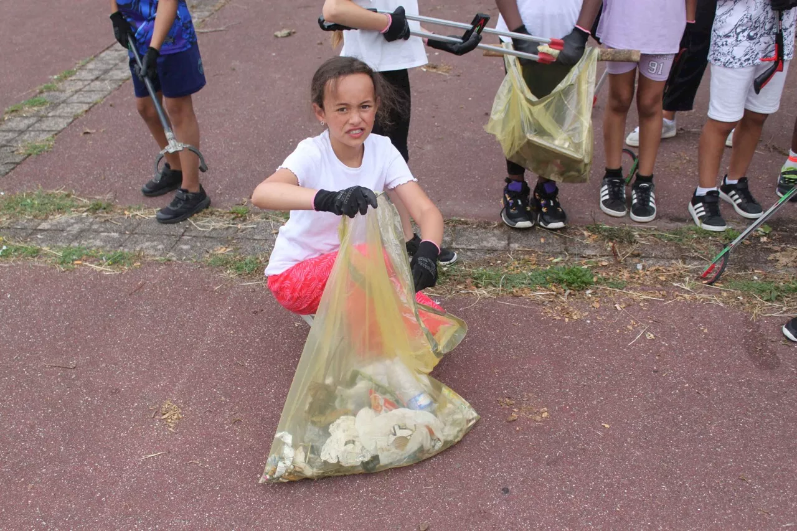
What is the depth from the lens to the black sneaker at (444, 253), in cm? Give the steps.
Edge pixels: (406, 241), (453, 264)
True span across the view ≈ 27.2 cm
Span in the image = sqrt((453 - 406)^2 + (264 - 241)^2) = 52 px
Focal length ≈ 680 px
Depth = focal length * true span / span in the image = 680 * 27.2 / 52 = 355.7 cm
